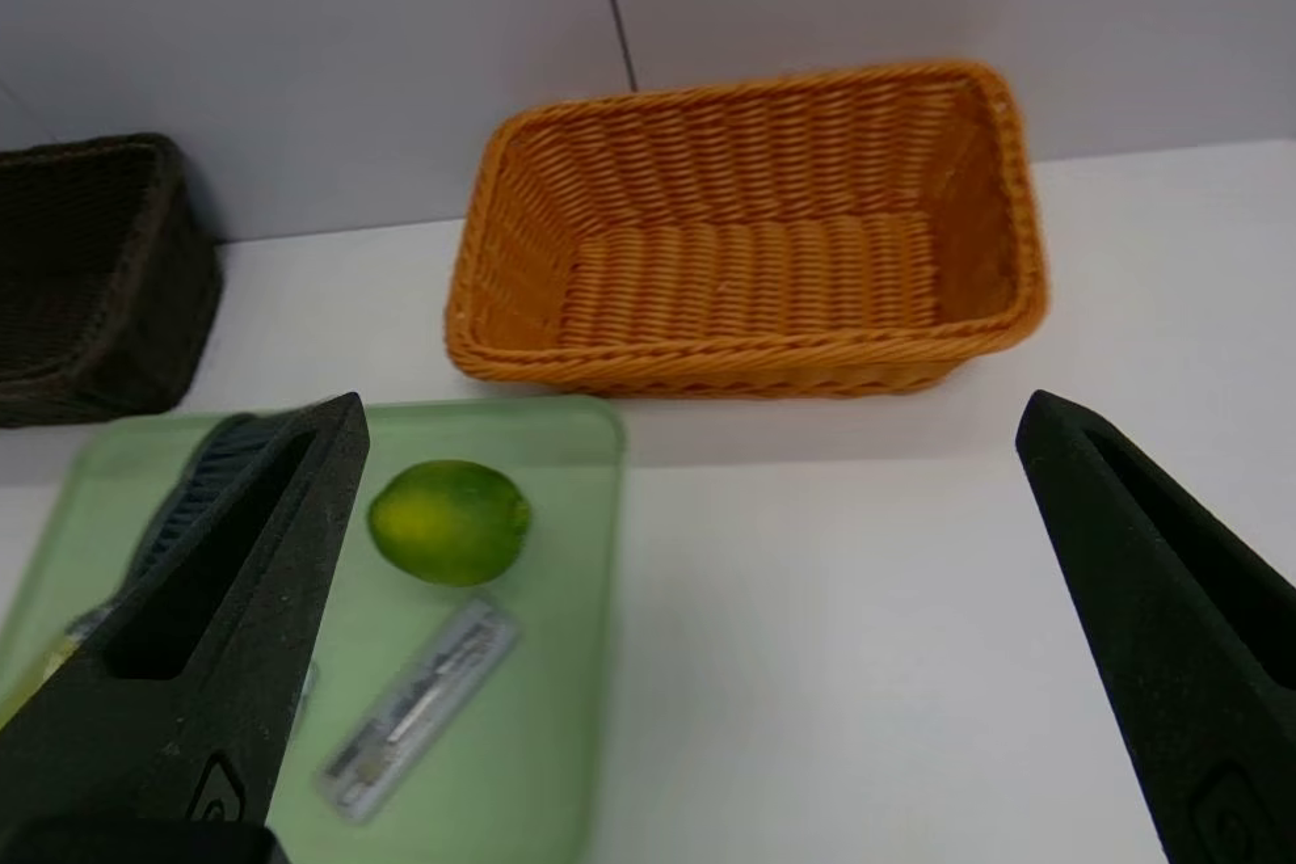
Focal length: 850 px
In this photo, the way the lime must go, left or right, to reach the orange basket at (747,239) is right.
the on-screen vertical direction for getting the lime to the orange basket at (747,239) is up
